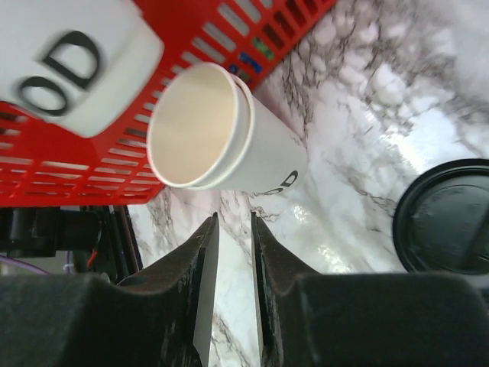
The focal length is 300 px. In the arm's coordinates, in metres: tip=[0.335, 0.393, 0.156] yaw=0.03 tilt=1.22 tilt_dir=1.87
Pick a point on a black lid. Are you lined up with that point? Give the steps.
Black lid: pixel (440, 225)
Going straight down, the gripper lands at: (336, 241)
Error right in the picture ≈ 0.080 m
Error up in the picture ≈ 0.006 m
Picture right, in the arm's axes = (cos(yaw), sin(yaw)) = (cos(0.03), sin(0.03)) = (1.000, 0.030)
Picture up, in the arm's axes = (-sin(yaw), cos(yaw)) = (-0.030, 1.000)
Move = error right × picture right + error up × picture up = 0.080 × (1.000, 0.030) + 0.006 × (-0.030, 1.000) = (0.080, 0.008) m
Goal = tip + move = (0.335, 0.393) + (0.080, 0.008) = (0.415, 0.401) m
Distance to move = √(0.080² + 0.008²) = 0.080 m
Lined up (within 0.02 m)? 0.080 ≥ 0.02, so no
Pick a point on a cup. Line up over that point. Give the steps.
Cup: pixel (215, 138)
Going straight down, the gripper lands at: (336, 241)
Error right in the picture ≈ -0.052 m
Error up in the picture ≈ 0.076 m
Picture right, in the arm's axes = (cos(yaw), sin(yaw)) = (cos(0.03), sin(0.03)) = (1.000, 0.030)
Picture up, in the arm's axes = (-sin(yaw), cos(yaw)) = (-0.030, 1.000)
Move = error right × picture right + error up × picture up = -0.052 × (1.000, 0.030) + 0.076 × (-0.030, 1.000) = (-0.054, 0.074) m
Goal = tip + move = (0.335, 0.393) + (-0.054, 0.074) = (0.281, 0.467) m
Distance to move = √((-0.054)² + 0.074²) = 0.092 m
Already lined up (within 0.02 m)? 0.092 ≥ 0.02, so no
